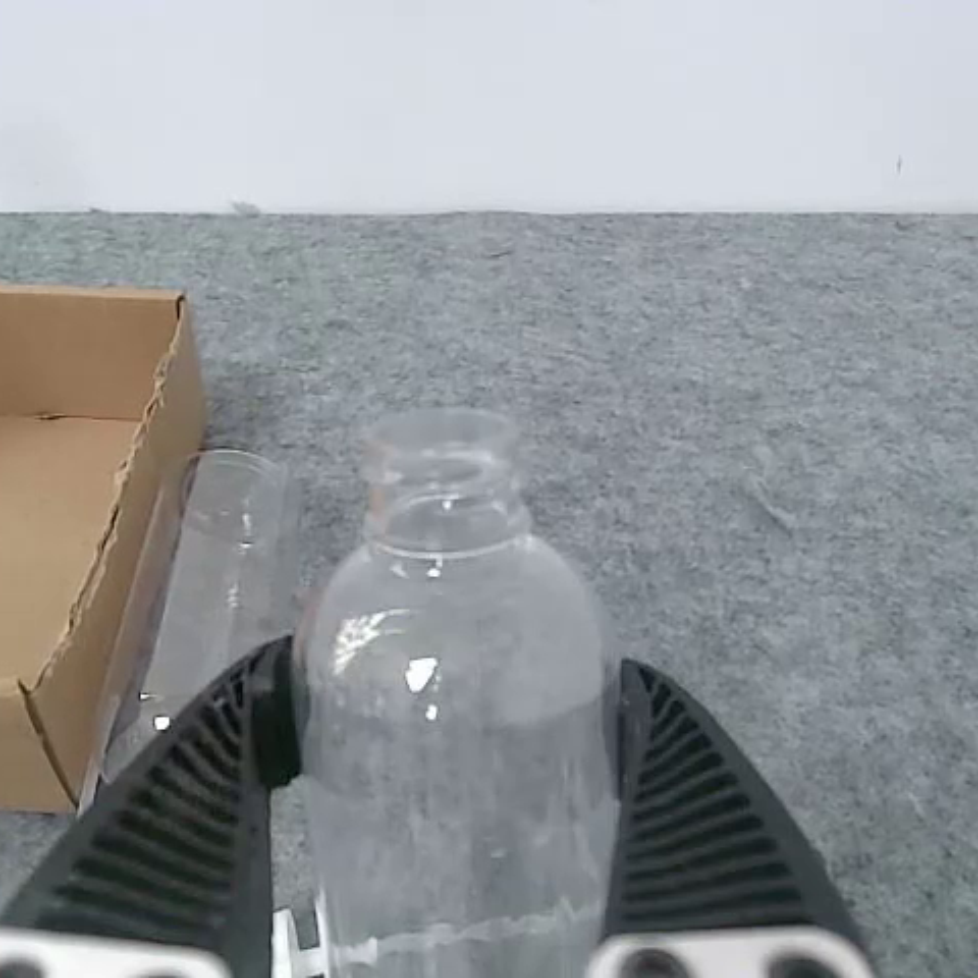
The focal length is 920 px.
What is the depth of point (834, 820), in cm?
24.5
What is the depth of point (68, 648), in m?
0.205
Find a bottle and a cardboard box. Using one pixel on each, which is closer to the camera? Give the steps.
Bottle: at (455, 671), depth ≈ 11.5 cm
Cardboard box: at (43, 406), depth ≈ 32.8 cm
Depths: 11.5 < 32.8
Closer: bottle
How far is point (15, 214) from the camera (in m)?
0.447
